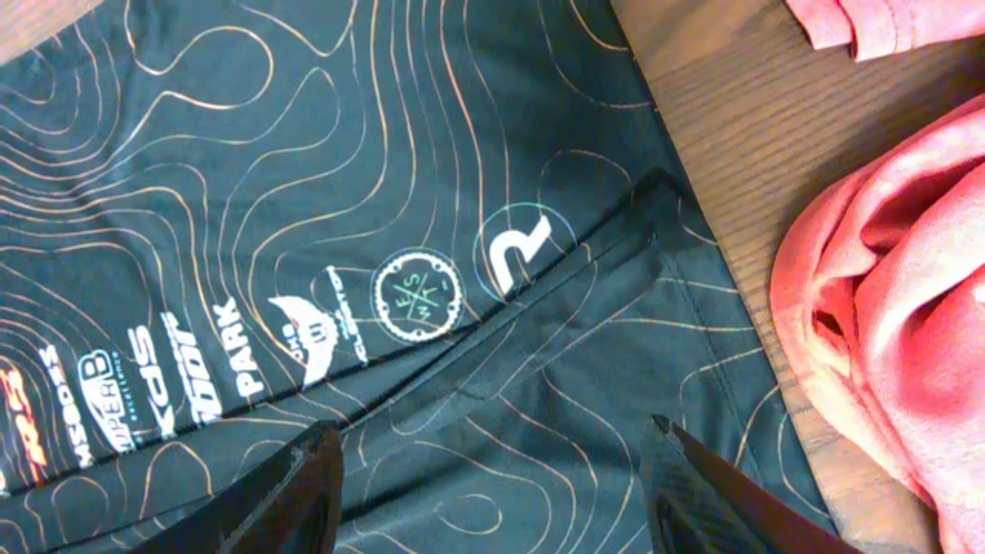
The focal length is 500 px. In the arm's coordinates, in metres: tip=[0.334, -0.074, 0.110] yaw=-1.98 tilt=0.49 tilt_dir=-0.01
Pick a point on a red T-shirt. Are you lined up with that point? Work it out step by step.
Red T-shirt: pixel (893, 310)
Going straight down, the gripper lands at: (546, 361)
Error right in the picture: about 0.116 m
Error up in the picture: about 0.025 m
Picture right, in the arm's axes = (cos(yaw), sin(yaw)) = (cos(-1.98), sin(-1.98)) = (-0.398, -0.917)
Picture up, in the arm's axes = (-sin(yaw), cos(yaw)) = (0.917, -0.398)
Move = error right * picture right + error up * picture up = 0.116 * (-0.398, -0.917) + 0.025 * (0.917, -0.398) = (-0.023, -0.116) m
Target = tip + move = (0.334, -0.074) + (-0.023, -0.116) = (0.311, -0.190) m
Length of the move = sqrt((-0.023)^2 + (-0.116)^2) = 0.118 m
Lined up (within 0.02 m)? 0.118 >= 0.02, so no
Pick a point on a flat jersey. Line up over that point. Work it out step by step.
Flat jersey: pixel (387, 154)
Going straight down, the gripper lands at: (546, 361)
Error right in the picture: about -0.073 m
Error up in the picture: about 0.091 m
Picture right, in the arm's axes = (cos(yaw), sin(yaw)) = (cos(-1.98), sin(-1.98)) = (-0.398, -0.917)
Picture up, in the arm's axes = (-sin(yaw), cos(yaw)) = (0.917, -0.398)
Move = error right * picture right + error up * picture up = -0.073 * (-0.398, -0.917) + 0.091 * (0.917, -0.398) = (0.113, 0.031) m
Target = tip + move = (0.334, -0.074) + (0.113, 0.031) = (0.447, -0.043) m
Length of the move = sqrt(0.113^2 + 0.031^2) = 0.117 m
Lined up before the move (within 0.02 m)? 0.117 >= 0.02, so no
